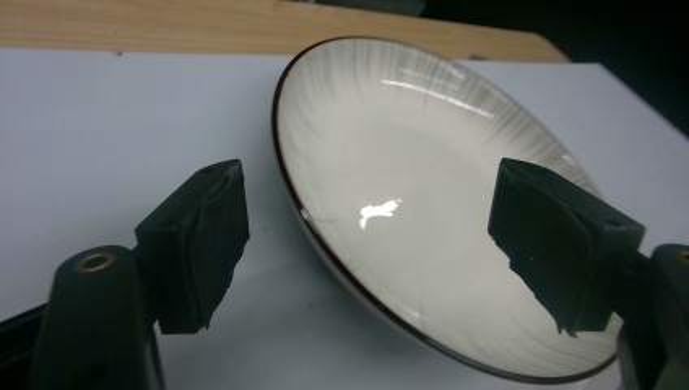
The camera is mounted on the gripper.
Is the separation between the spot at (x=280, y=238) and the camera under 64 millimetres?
no
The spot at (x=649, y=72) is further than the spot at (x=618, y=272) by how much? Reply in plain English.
How much farther the spot at (x=649, y=72) is than the spot at (x=618, y=272) from the camera: 657 millimetres.
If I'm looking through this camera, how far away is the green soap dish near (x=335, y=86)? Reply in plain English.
I can't answer that: there isn't a green soap dish in the photo.
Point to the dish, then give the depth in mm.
(x=437, y=202), 190 millimetres
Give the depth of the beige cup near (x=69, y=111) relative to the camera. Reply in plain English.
I can't tell, because I don't see any beige cup.
